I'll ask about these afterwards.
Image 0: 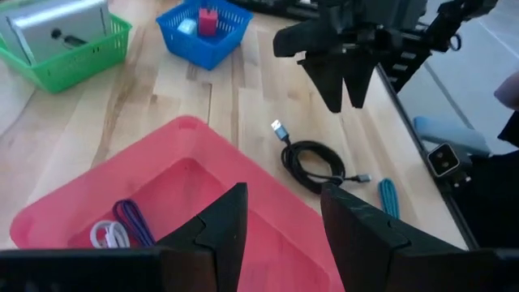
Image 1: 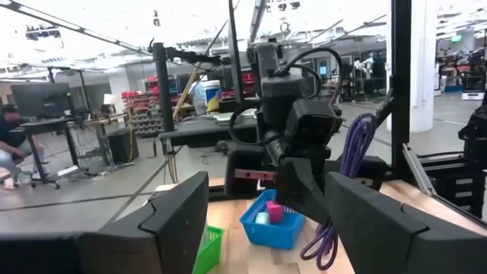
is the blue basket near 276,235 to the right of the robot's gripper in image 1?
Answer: Yes
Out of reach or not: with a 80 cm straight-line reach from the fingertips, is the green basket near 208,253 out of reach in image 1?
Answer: No
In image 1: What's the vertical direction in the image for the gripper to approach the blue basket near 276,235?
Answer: down
